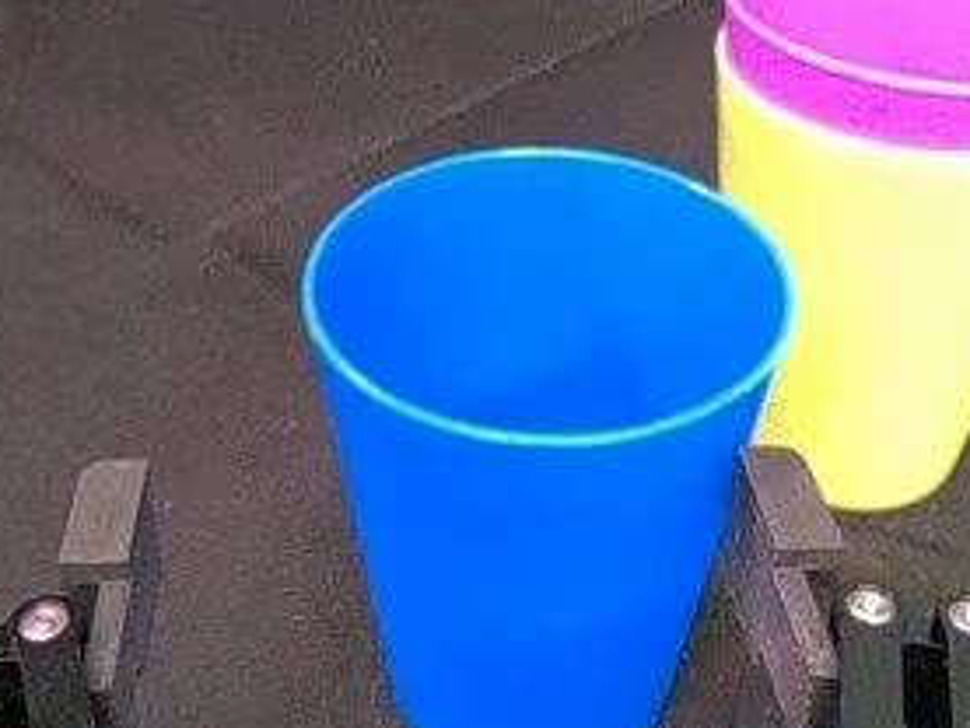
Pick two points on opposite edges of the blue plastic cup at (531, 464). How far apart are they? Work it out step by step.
Real size ≈ 5.4 cm
Endpoints: (356, 505), (758, 412)
Apparent size = sqrt((758 - 356)^2 + (505 - 412)^2) = 413 px
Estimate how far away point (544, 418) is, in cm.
23.1
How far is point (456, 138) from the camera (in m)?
0.368
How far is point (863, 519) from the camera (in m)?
0.250
